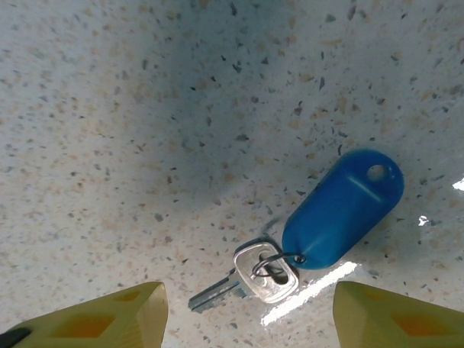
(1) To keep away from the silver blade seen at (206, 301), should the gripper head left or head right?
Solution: right
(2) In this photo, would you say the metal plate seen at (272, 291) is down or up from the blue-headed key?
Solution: down
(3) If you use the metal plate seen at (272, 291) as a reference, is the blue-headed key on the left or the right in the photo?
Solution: right
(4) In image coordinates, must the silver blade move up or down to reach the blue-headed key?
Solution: up
